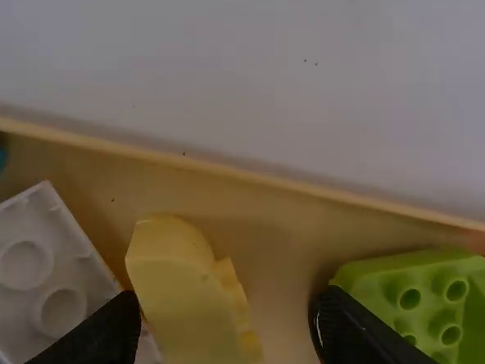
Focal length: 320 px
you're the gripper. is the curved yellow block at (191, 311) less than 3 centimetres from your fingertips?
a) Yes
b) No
a)

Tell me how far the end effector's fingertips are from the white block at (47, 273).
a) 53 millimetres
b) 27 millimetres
a)

